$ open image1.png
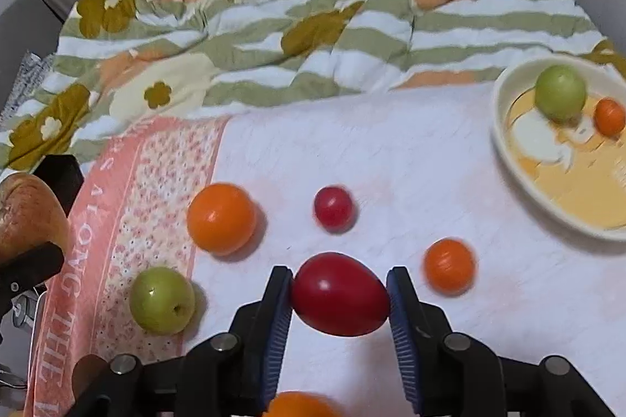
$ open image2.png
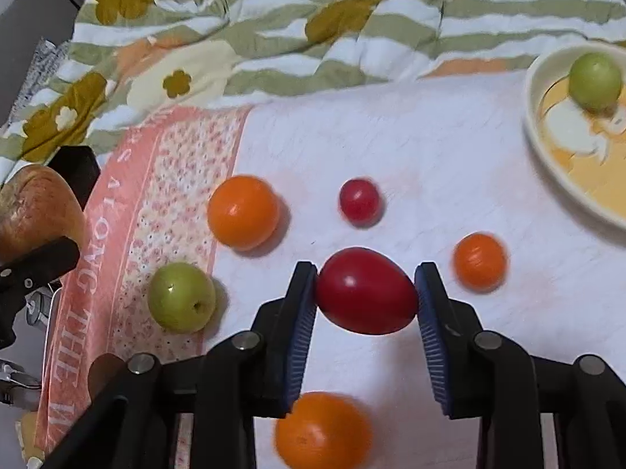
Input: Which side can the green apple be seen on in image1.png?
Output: left
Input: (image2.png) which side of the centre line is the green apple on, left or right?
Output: left
